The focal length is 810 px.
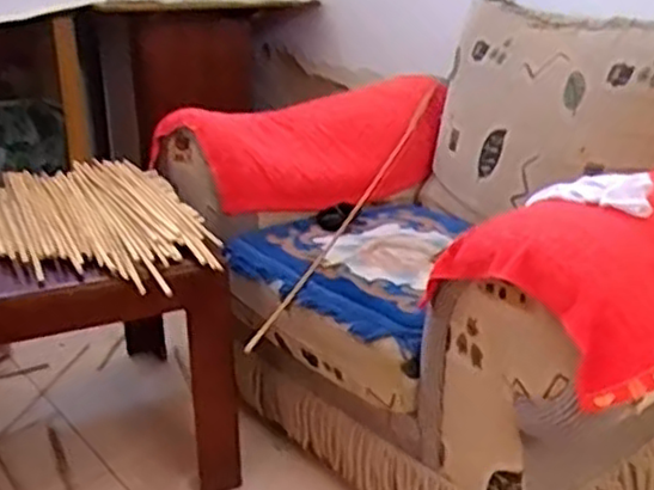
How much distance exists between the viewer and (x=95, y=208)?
5.050 ft

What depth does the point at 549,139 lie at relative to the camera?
1.45m

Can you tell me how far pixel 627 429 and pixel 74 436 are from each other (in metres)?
1.05

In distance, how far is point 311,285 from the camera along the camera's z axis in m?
1.36

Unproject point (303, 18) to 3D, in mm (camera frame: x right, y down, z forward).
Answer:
(-64, -645, 2349)

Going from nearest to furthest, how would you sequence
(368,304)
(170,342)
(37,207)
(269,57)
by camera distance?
(368,304), (37,207), (170,342), (269,57)

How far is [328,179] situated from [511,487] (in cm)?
75.2

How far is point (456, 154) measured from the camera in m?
1.63

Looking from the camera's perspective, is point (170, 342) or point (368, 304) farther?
point (170, 342)

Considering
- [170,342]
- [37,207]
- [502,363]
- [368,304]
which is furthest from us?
[170,342]

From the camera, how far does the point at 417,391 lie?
3.925 ft

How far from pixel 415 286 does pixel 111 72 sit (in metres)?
1.15

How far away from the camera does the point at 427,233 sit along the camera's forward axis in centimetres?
158.7

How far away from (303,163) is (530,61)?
48.2 cm

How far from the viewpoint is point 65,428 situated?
1628 millimetres

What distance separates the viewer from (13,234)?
146.8cm

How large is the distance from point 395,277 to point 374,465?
313mm

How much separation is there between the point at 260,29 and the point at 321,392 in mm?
1239

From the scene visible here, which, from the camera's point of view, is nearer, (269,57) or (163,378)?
(163,378)

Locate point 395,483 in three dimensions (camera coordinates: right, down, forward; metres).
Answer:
(0.109, 0.378, 1.271)

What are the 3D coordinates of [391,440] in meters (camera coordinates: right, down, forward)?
(0.102, 0.308, 1.265)

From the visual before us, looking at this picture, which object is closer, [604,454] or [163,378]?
[604,454]

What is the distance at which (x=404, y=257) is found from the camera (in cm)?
149.6
